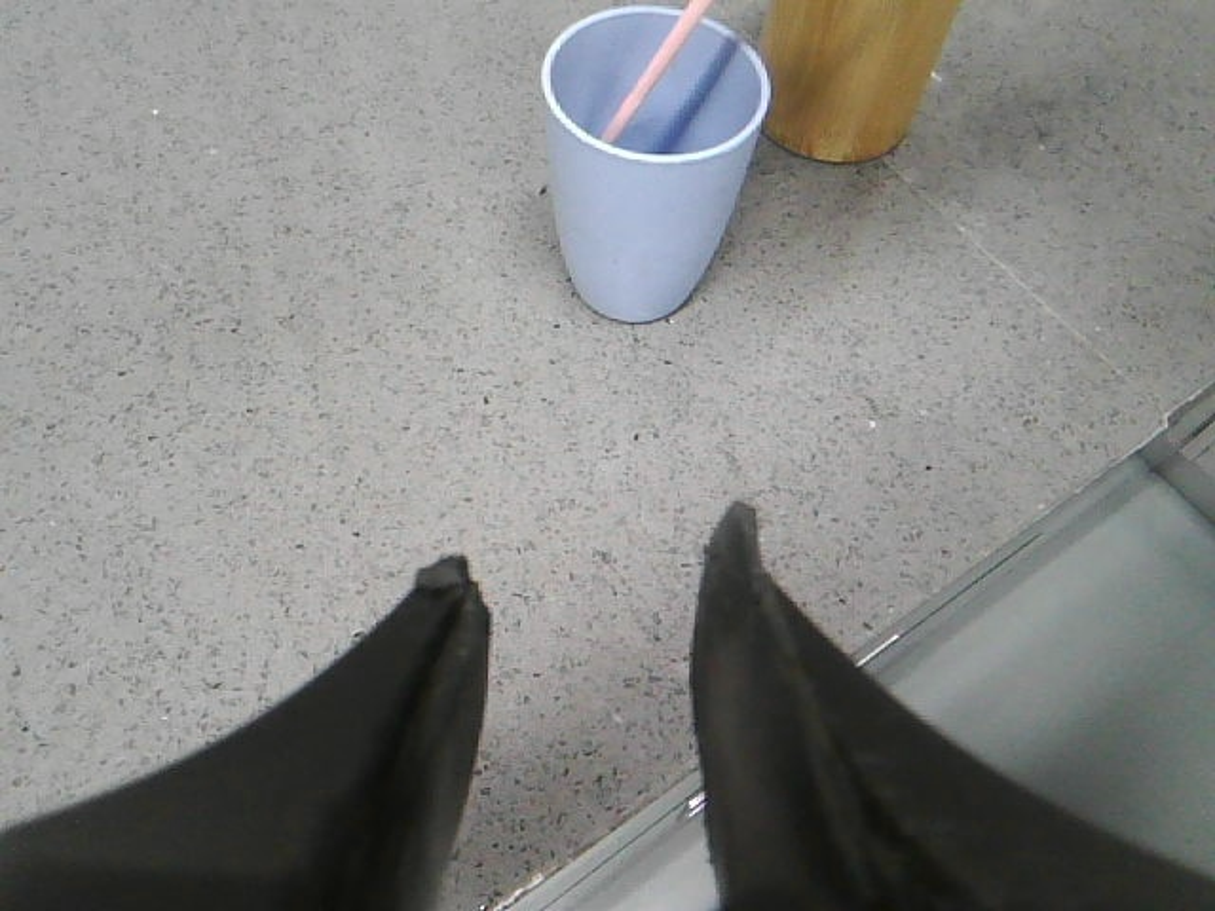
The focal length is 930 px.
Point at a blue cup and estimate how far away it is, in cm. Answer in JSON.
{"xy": [654, 166], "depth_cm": 30.2}
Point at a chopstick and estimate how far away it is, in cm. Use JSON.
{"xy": [648, 82], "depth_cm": 33.9}
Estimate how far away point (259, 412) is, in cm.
36.4
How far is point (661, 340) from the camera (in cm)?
39.2
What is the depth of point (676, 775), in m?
0.30
